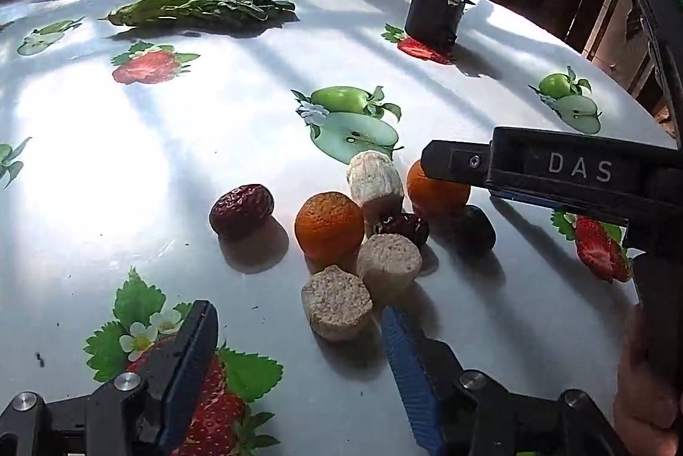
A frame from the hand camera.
Pick the nearer of the dark plum and the black pot.
the dark plum
Measure how far the red date at pixel (240, 210) and the black pot at pixel (435, 12) are from each other. No need to be exact.
12 inches
Would the red date go between two walls 2 inches apart?
yes
Say the depth of the red date. No need to be exact.
6 inches
